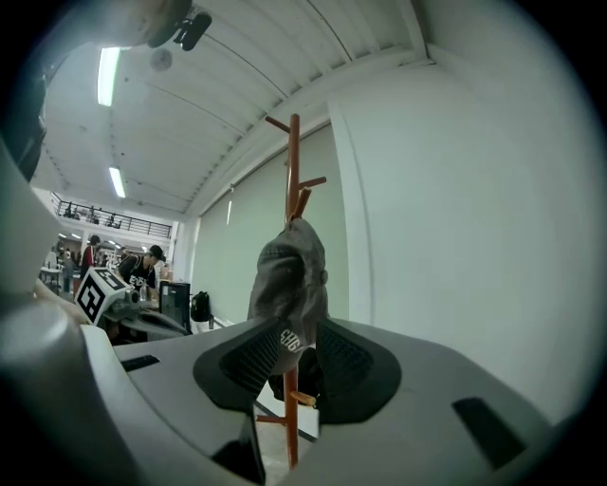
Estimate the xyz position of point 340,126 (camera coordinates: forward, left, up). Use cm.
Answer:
(82.9, -24.6, 80.3)

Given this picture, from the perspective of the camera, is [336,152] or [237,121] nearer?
[336,152]

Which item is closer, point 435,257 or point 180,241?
point 435,257

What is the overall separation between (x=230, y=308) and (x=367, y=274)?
5.135 ft

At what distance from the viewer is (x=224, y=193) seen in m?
2.21

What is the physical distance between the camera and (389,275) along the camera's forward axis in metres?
0.52

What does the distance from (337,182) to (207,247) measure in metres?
2.40

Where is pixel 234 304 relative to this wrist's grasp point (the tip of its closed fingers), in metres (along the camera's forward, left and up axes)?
(1.325, 0.773, -0.644)

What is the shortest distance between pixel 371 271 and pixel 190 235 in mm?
3646

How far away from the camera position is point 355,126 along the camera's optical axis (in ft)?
2.43

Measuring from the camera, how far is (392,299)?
0.50 m

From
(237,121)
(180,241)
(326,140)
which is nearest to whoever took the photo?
(326,140)

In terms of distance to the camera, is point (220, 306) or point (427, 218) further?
point (220, 306)

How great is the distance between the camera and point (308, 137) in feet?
4.11

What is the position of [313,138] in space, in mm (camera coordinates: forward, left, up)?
(1209, -84, 1002)

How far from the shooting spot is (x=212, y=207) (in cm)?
249.6

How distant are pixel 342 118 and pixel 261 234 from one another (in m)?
1.21

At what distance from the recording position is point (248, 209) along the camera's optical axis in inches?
63.71

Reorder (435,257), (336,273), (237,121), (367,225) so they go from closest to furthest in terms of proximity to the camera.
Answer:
(435,257), (367,225), (336,273), (237,121)

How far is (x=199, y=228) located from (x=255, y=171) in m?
2.10

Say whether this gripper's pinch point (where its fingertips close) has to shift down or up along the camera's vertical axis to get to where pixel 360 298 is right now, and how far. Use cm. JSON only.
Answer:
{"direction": "down", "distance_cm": 19.1}

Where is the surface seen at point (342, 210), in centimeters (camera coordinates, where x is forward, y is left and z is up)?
(86.0, -23.6, 19.5)

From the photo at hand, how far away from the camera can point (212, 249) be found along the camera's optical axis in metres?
2.06

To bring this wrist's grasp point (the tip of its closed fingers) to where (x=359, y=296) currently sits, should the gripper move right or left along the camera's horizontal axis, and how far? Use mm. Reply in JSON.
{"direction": "right", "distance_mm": 244}

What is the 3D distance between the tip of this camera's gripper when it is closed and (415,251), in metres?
0.57

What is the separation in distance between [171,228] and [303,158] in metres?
5.27

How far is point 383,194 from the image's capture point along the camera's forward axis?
1.930 ft
